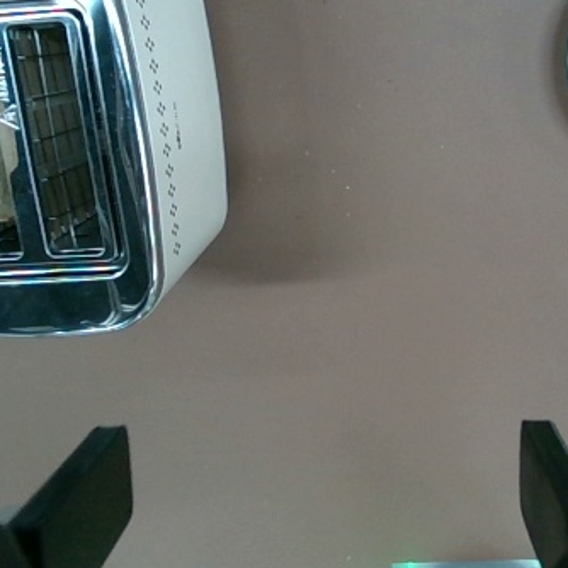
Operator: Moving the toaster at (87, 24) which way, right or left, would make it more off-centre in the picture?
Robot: left
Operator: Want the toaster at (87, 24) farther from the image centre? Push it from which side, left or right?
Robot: right
